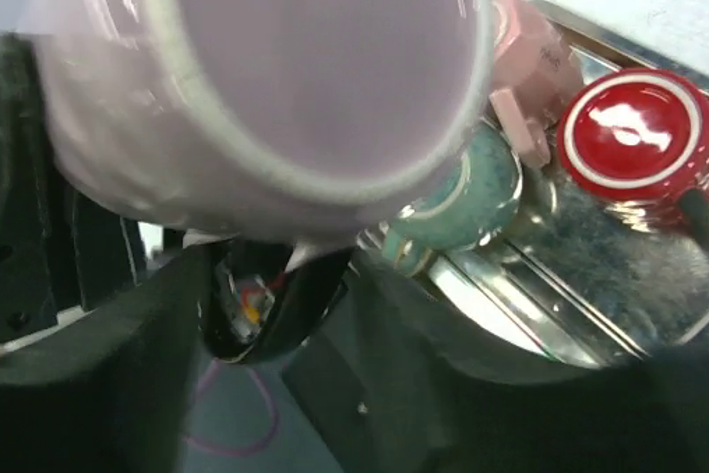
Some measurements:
- Assuming x increases rightward, does the metal tray at 598,293 have a larger x-coordinate than the image's centre pixel? Format: JSON
- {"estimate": "yes"}
- Swinging the camera left or right would put the red mug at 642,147 closer to the centre of view. Which is it? Format: JSON
- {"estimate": "right"}
- From the camera's view, to sweep the red mug away from the gripper, do you sweep to the left? Format: JSON
- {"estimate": "no"}
- If this photo were flipped left-to-right, on which side would the metal tray at 598,293 appear, right or left? Format: JSON
- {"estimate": "left"}
